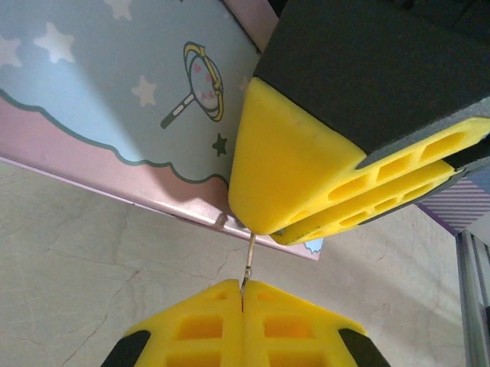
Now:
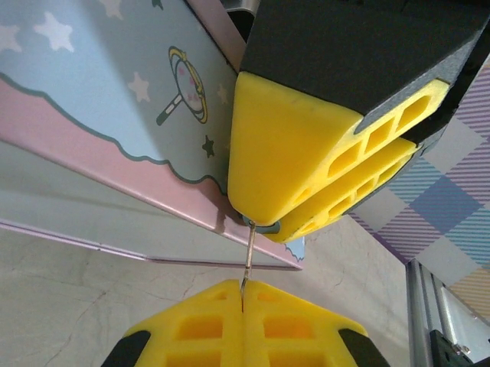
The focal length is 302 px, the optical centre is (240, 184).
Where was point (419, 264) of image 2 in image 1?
[471, 235]
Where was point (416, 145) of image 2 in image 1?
moved
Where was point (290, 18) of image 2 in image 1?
moved
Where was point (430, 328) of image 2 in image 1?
[486, 303]
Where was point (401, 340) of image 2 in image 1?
[453, 316]
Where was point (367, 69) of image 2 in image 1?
moved
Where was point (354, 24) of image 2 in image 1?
moved
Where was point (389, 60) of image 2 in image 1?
moved
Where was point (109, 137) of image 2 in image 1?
moved
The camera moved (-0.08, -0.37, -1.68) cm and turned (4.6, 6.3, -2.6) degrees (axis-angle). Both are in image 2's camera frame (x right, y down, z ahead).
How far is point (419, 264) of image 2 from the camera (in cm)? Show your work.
Match in image 1: (471, 235)
Lens distortion: small
With the camera's turn undone = (471, 235) rotated by (-4.6, -6.3, 2.6) degrees = (423, 265)
Shift in x = 423 - 419 = 4 px, too small to triangulate
Depth: about 63.0 cm
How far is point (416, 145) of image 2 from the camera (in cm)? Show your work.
Match in image 1: it moved, so can't triangulate
Depth: about 10.6 cm
